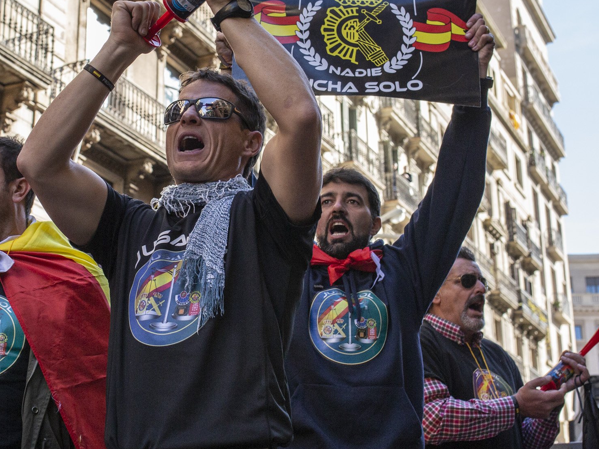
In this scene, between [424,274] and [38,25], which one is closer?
[424,274]

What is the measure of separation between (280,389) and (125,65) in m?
0.94

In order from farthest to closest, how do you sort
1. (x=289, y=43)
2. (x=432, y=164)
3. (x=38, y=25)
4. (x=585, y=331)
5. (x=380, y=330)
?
(x=585, y=331) > (x=432, y=164) > (x=38, y=25) > (x=289, y=43) > (x=380, y=330)

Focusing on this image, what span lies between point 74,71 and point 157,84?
3.14 meters

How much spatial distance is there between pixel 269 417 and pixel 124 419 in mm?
338

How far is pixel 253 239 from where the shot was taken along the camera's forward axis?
257 centimetres

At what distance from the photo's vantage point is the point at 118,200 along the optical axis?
2.79 m

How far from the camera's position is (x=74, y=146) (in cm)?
265

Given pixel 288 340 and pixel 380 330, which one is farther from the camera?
pixel 380 330

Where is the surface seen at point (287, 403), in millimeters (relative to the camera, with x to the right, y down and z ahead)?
(-29, 410, 2488)

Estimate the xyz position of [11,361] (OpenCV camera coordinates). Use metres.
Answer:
(-0.91, 0.43, 3.34)

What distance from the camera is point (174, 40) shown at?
2258 centimetres

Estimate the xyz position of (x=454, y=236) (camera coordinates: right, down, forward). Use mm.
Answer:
(519, 40, 3707)

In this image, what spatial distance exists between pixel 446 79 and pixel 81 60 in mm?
16069

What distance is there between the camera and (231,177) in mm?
2840

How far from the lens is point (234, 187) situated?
275 centimetres

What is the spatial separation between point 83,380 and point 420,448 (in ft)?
3.47

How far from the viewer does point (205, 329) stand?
243 cm

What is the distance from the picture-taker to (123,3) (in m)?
2.77

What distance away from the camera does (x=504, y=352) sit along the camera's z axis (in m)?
5.08

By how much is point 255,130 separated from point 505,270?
132 ft

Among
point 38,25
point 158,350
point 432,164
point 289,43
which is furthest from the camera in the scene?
point 432,164
